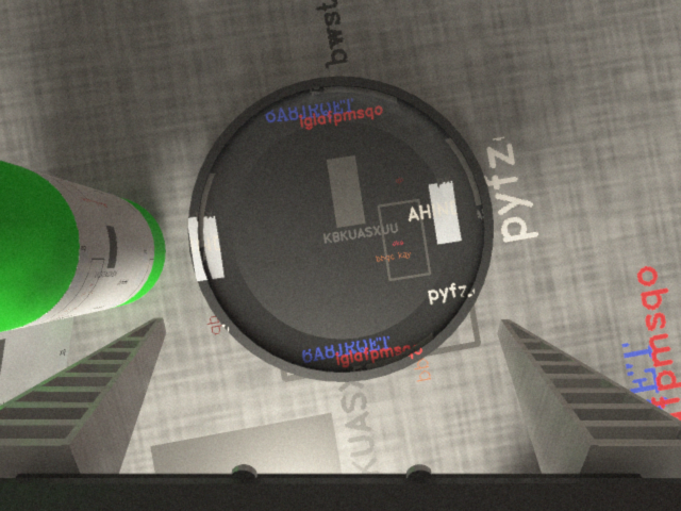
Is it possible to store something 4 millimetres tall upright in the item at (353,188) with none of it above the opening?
yes
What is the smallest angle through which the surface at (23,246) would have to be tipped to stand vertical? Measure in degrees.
approximately 25 degrees
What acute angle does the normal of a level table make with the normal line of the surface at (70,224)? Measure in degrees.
approximately 90 degrees
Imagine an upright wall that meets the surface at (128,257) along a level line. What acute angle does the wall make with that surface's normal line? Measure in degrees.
approximately 90 degrees
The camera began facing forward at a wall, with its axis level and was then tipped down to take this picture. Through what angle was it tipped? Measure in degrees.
approximately 88 degrees
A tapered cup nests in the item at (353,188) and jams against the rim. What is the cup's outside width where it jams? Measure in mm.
approximately 125 millimetres
